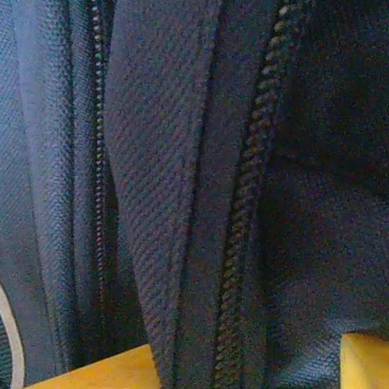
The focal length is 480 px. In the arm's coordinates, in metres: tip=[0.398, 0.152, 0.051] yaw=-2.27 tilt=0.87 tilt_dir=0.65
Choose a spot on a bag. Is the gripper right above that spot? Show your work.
Bag: pixel (381, 105)
Spot straight below the gripper: (269, 360)
Gap right in the image ≈ 0.013 m
Gap up in the image ≈ 0.049 m
Image right, in the arm's axes = (cos(yaw), sin(yaw)) = (cos(-2.27), sin(-2.27)) = (-0.644, -0.765)
Image up, in the arm's axes = (-sin(yaw), cos(yaw)) = (0.765, -0.644)
Move = gap right · image right + gap up · image up = 0.013 · (-0.644, -0.765) + 0.049 · (0.765, -0.644) = (0.029, -0.042) m
New position = tip + move = (0.398, 0.152) + (0.029, -0.042) = (0.427, 0.110) m
Distance to move = √(0.029² + (-0.042)²) = 0.051 m
Lined up (within 0.02 m)? 0.051 ≥ 0.02, so no
